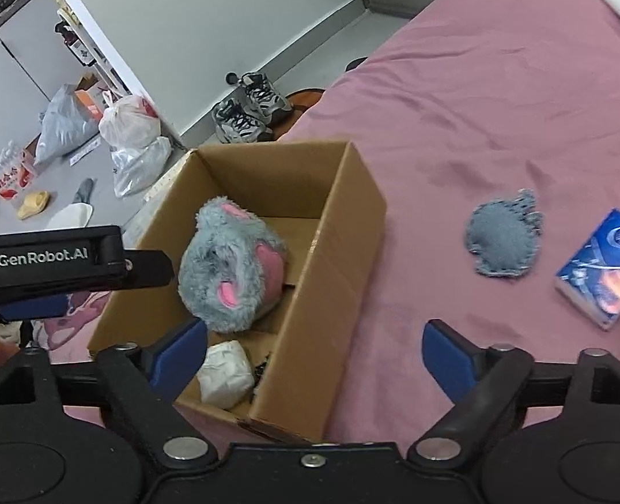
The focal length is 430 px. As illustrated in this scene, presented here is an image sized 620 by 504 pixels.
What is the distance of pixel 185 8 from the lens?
1.16 m

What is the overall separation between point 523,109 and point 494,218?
0.14 meters

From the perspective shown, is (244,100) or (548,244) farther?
(244,100)

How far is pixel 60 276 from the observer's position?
12.8cm

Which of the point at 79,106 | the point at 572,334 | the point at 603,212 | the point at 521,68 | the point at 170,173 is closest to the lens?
the point at 572,334

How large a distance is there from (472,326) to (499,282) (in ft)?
0.13

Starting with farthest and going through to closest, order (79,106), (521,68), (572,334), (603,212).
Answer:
(79,106) → (521,68) → (603,212) → (572,334)

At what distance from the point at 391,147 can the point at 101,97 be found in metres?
1.62

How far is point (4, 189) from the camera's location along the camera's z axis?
72.27 inches

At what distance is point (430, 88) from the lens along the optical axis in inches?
16.86

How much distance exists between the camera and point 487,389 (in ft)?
0.25

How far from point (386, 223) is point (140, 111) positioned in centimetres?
120.1

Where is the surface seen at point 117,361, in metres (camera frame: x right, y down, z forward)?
(-0.041, 0.024, 0.084)

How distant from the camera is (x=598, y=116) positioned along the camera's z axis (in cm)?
31.9

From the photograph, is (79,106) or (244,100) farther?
(79,106)

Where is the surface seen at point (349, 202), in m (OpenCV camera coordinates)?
(0.026, -0.033, 0.286)

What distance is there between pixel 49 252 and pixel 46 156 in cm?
210.3

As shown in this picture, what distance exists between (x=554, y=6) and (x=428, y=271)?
1.339 ft

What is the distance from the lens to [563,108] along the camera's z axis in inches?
13.42

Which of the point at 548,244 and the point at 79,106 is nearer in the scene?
the point at 548,244

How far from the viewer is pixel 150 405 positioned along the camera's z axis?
0.227 ft

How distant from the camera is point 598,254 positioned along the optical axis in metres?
0.24

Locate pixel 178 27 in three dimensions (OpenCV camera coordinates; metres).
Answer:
(-0.417, -0.700, 1.181)
